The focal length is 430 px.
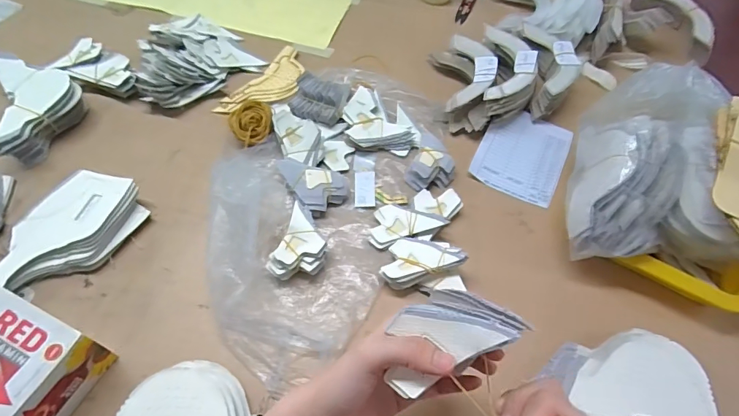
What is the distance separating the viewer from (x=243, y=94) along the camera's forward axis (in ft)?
1.908

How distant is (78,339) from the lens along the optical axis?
0.344m

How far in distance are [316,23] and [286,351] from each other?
0.515 meters

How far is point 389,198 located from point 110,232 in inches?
11.83

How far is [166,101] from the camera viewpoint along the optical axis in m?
0.555

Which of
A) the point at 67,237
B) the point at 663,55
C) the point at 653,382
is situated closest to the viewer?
the point at 653,382

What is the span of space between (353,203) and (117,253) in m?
0.256

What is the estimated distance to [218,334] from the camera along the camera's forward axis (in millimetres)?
417

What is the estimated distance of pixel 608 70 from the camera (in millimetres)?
670

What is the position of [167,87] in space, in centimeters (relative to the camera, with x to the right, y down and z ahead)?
(-26.0, -15.5, 55.7)

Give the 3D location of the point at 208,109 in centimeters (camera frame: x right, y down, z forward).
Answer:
(-21.2, -12.9, 56.8)

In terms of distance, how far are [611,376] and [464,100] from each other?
13.49 inches

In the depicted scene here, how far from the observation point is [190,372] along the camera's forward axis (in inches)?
14.30

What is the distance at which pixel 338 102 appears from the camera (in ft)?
1.797

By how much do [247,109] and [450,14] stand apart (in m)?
0.401

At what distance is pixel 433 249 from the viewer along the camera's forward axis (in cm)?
44.3

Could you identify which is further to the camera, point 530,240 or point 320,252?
point 530,240

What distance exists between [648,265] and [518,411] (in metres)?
0.273

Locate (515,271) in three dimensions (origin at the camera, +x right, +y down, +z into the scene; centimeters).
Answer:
(16.1, 7.0, 47.5)

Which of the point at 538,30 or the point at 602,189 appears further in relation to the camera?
the point at 538,30

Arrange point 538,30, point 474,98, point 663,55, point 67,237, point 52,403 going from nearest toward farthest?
point 52,403 → point 67,237 → point 474,98 → point 538,30 → point 663,55

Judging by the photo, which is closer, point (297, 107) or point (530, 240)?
point (530, 240)

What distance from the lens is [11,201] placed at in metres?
0.477
